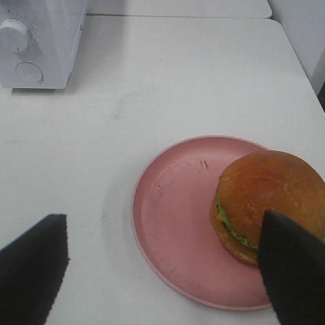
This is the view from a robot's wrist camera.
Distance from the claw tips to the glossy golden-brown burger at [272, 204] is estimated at 20.5 centimeters.
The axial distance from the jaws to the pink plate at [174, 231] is 22.0 centimeters.
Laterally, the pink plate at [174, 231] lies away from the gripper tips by 1.6 centimeters right.
